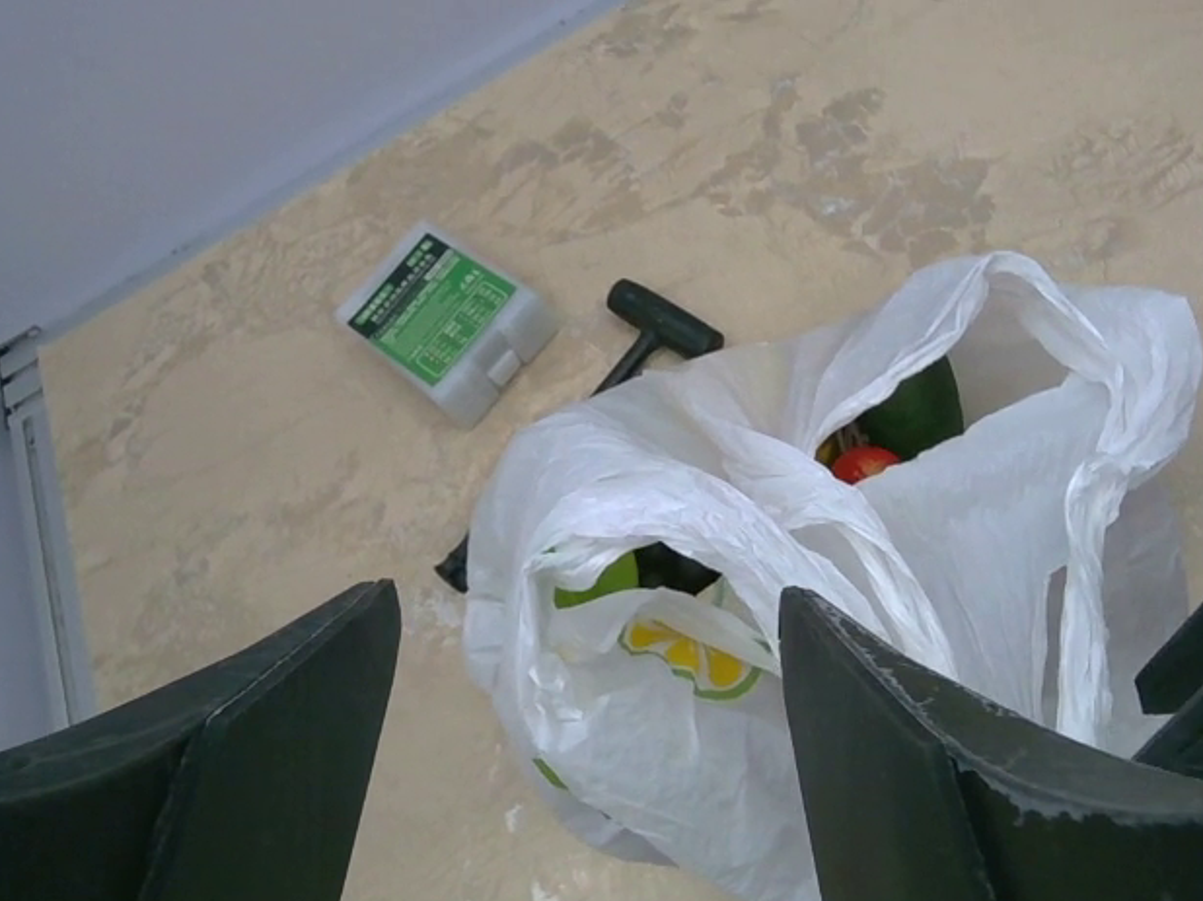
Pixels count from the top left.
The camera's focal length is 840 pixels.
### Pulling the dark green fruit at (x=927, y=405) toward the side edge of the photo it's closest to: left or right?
right

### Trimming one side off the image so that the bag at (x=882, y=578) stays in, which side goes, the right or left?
left

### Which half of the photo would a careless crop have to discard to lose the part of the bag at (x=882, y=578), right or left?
right

